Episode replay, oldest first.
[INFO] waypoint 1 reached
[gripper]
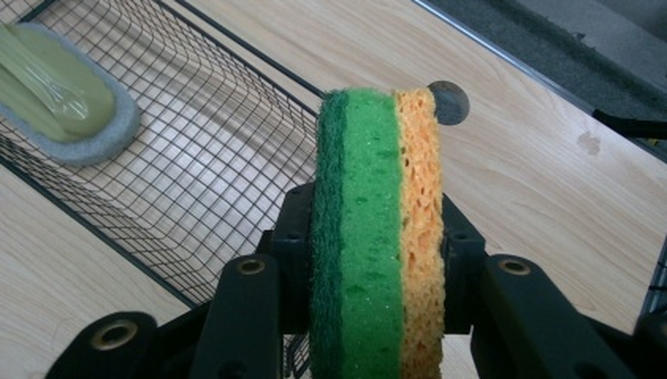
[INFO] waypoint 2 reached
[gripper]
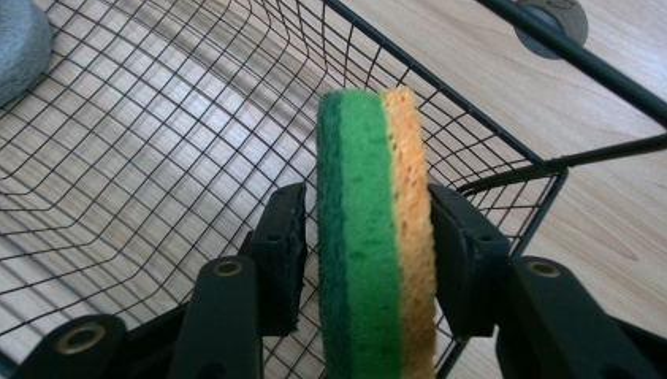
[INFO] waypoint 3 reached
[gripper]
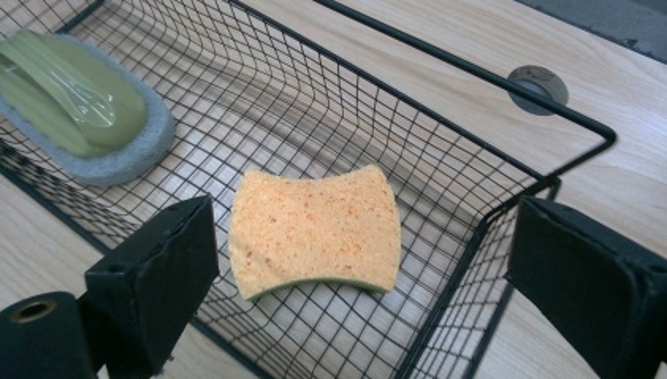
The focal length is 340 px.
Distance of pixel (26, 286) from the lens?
Maybe 216 mm.
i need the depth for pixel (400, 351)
The depth is 202 mm.
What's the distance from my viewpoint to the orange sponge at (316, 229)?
199 mm from the camera.
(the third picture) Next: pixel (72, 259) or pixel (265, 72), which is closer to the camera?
Pixel (72, 259), by the look of it.
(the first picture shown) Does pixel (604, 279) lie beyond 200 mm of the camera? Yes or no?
yes
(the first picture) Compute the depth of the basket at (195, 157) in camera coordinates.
Approximately 296 mm.
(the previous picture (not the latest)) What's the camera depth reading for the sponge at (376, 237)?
Maybe 71 mm.
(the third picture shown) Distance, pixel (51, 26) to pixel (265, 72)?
About 194 mm apart.
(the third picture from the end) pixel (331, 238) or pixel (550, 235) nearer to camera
That would be pixel (331, 238).
